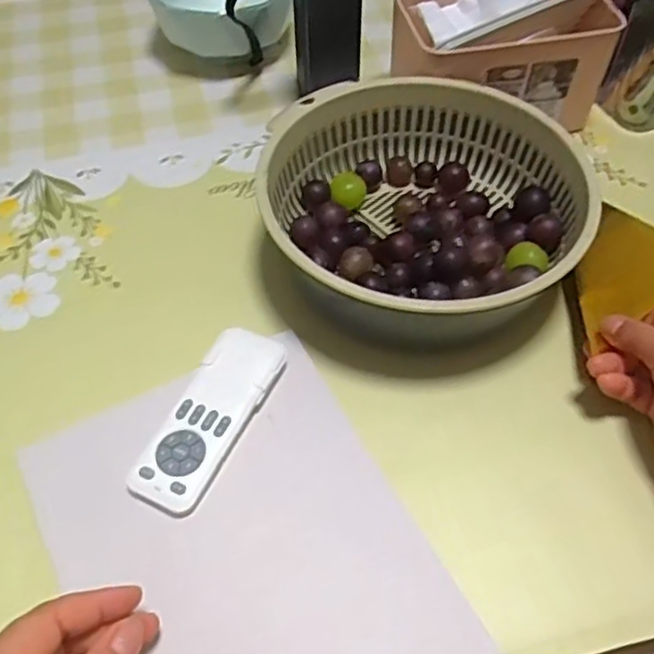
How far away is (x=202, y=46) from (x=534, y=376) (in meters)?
0.432

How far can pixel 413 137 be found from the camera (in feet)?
1.870

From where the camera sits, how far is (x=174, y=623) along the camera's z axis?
369mm

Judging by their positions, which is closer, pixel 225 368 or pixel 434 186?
pixel 225 368

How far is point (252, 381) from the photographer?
1.450 feet

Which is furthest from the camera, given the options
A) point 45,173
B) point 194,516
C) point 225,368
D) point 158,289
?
point 45,173

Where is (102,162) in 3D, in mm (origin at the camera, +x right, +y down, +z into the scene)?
(-196, -144, 605)

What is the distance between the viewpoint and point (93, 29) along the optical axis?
73.0 cm

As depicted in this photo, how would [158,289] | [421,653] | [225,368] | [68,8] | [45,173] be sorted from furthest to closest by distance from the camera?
[68,8] > [45,173] > [158,289] > [225,368] > [421,653]

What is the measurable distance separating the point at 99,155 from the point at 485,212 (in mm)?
338

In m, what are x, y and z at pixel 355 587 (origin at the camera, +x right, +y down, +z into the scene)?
(0.016, 0.144, 0.381)

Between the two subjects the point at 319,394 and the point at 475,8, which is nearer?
the point at 319,394

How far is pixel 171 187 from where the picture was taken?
581mm

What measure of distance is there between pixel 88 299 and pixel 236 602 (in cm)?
25.1

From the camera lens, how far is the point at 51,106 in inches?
25.89

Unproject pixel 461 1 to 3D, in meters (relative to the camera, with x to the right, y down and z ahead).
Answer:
(0.118, -0.286, 0.608)

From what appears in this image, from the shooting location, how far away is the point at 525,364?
0.473 meters

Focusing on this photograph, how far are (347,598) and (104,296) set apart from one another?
0.920 ft

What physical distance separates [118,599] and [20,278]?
0.284 meters

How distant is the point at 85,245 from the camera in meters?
0.543

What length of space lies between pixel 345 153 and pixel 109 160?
0.688ft

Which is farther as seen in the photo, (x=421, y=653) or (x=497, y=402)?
(x=497, y=402)

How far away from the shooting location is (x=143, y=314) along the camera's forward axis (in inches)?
19.68
